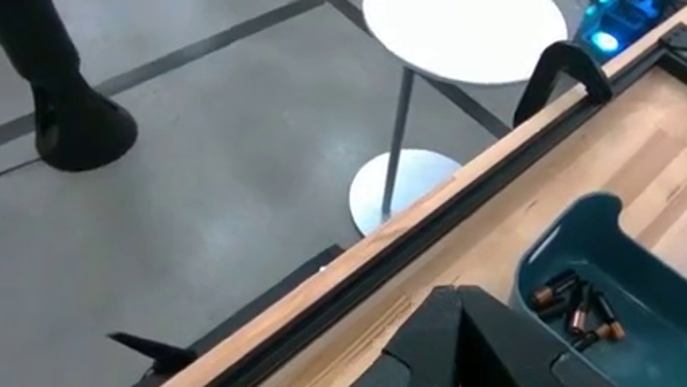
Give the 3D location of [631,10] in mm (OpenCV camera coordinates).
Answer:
(974, -624, 1678)

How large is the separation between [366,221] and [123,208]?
26.13 inches

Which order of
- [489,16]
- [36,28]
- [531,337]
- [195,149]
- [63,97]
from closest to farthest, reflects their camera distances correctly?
[531,337]
[489,16]
[36,28]
[63,97]
[195,149]

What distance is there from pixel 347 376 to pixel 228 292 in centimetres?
103.3

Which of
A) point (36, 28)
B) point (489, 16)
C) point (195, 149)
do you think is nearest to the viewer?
point (489, 16)

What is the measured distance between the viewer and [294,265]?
143.2 centimetres

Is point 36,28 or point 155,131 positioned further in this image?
point 155,131

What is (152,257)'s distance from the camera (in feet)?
4.685

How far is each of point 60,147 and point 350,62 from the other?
0.955 meters

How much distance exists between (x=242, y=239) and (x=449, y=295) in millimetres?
1407

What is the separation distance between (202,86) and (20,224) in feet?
2.213

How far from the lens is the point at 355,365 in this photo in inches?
15.71

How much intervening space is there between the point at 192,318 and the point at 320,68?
0.989m

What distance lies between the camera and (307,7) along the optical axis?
83.39 inches

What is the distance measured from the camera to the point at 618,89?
58.8 cm

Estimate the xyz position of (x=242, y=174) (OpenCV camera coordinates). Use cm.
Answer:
(-29.1, -5.3, 160.3)

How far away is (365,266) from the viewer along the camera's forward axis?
1.420ft

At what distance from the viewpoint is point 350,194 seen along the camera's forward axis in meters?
1.558

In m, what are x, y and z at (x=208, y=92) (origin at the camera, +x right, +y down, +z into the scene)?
(-0.432, -0.327, 1.801)

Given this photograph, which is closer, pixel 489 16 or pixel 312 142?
pixel 489 16

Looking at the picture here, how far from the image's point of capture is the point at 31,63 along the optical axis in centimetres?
136.4

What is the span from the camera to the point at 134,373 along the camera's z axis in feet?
4.094
